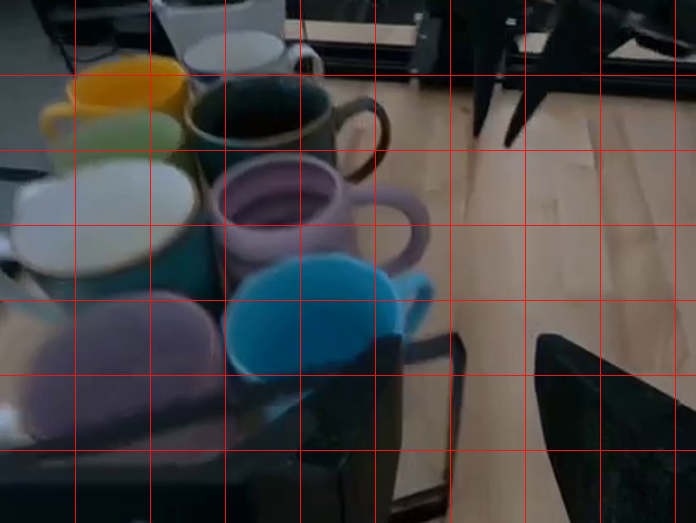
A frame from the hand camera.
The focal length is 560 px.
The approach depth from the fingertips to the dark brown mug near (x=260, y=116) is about 33.1cm.
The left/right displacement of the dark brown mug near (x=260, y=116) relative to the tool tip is 13.5cm to the left.
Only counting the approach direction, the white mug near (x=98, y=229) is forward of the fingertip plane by 17.7cm.
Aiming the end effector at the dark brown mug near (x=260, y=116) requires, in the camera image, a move up.
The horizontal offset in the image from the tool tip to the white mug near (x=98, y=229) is 17.9cm to the left.
